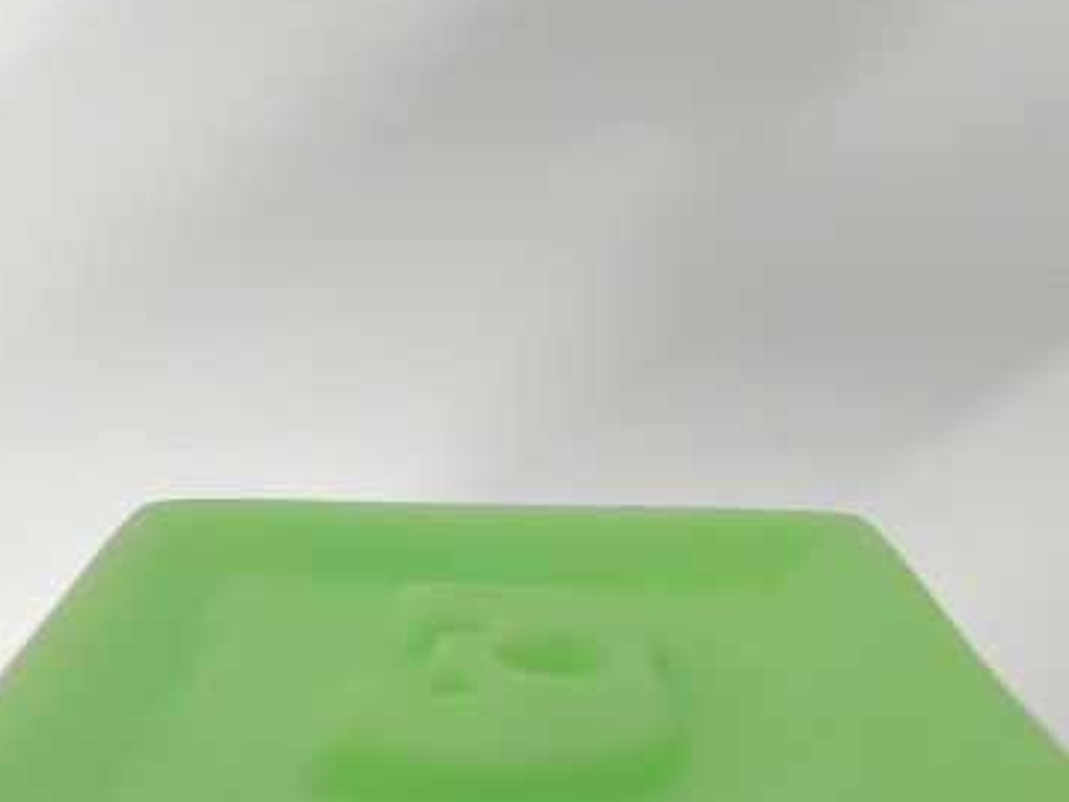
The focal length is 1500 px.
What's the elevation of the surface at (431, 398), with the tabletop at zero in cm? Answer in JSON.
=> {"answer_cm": 0.0}
